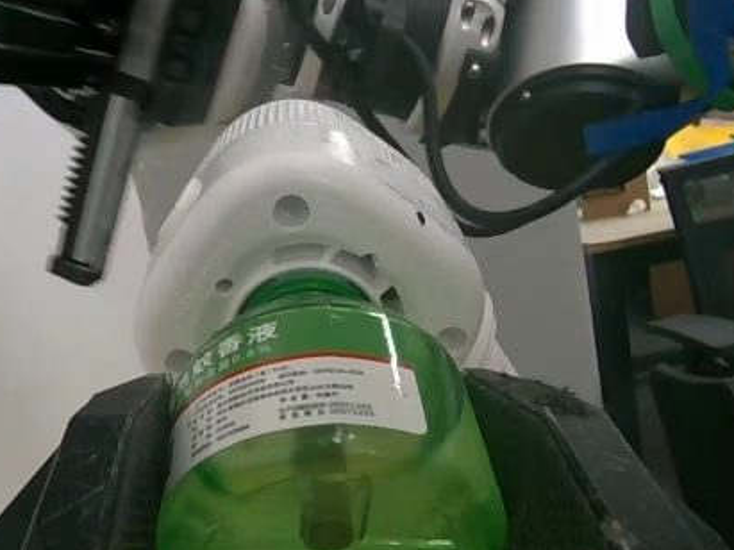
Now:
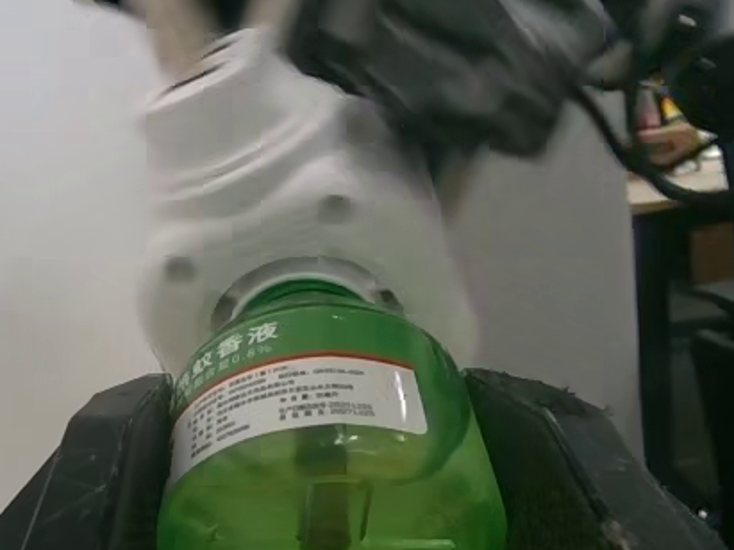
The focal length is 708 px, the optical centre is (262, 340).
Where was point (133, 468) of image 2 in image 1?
on the gripper
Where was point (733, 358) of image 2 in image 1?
[690, 390]
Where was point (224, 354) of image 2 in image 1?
moved
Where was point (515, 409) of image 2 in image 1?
on the gripper
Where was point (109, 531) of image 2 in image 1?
on the gripper
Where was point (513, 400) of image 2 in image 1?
on the gripper
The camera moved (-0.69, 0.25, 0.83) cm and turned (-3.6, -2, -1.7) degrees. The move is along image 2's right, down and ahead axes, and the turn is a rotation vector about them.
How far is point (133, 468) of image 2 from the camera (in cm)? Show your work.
In image 1: it moves with the camera, so can't triangulate
Depth ≈ 7.6 cm
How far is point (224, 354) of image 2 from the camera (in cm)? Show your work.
In image 1: it moved, so can't triangulate
Depth ≈ 8.8 cm
